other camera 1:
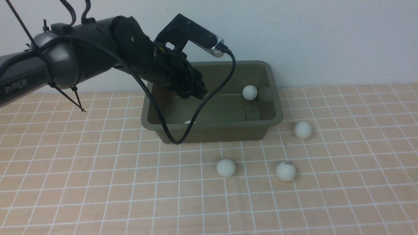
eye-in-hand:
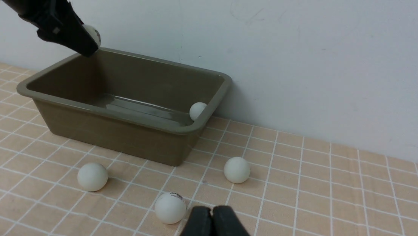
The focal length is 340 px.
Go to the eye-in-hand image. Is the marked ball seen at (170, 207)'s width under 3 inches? Yes
